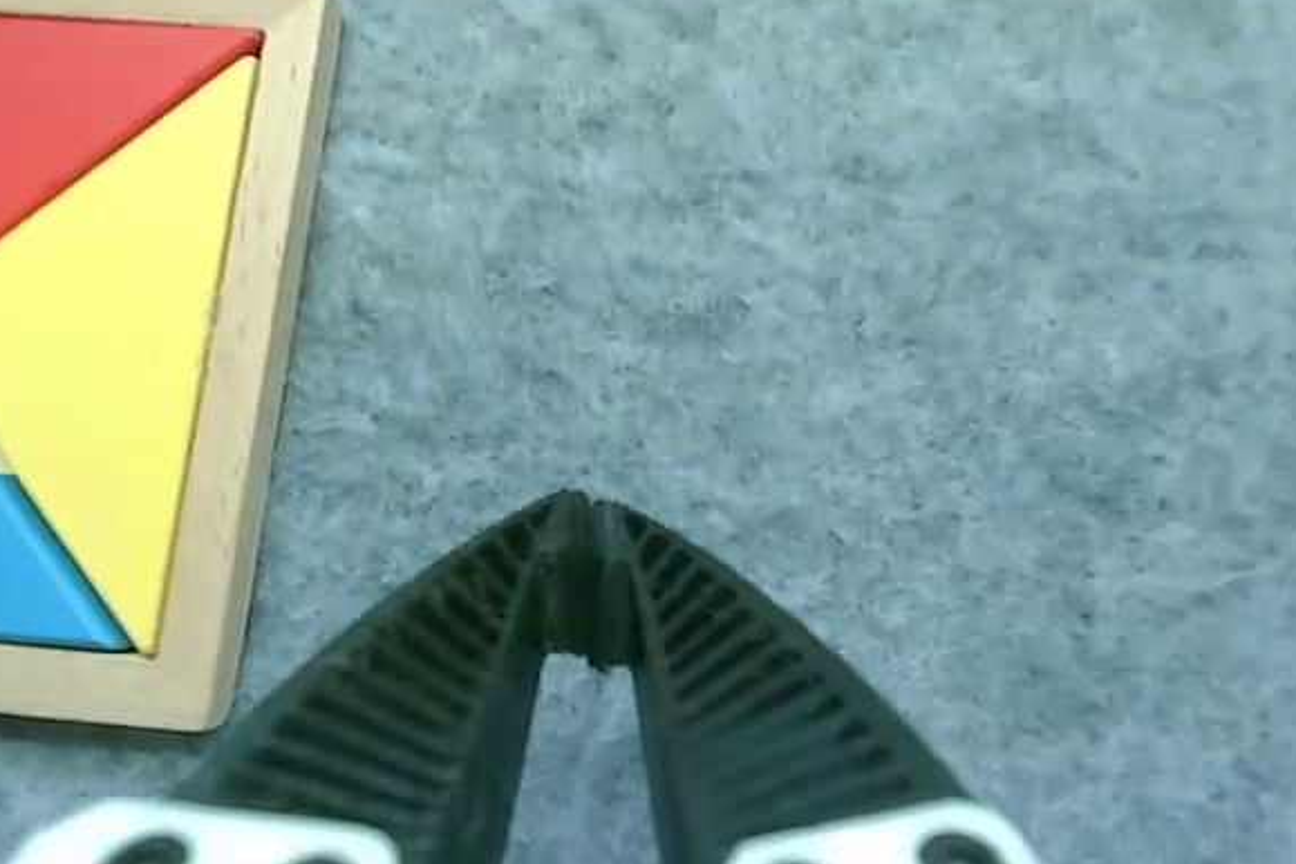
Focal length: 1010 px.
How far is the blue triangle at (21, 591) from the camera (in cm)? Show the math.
True span ≈ 2.1 cm
Edges: (17, 644), (30, 499)
Apparent span = √((30 − 17)² + (644 − 499)²) = 146 px
Distance from the camera = focal length × true span ÷ apparent span = 1010 × 2.1 ÷ 146 = 14.5 cm
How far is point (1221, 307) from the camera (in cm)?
16.0
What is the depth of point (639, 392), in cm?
16.0
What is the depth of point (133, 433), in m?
0.152
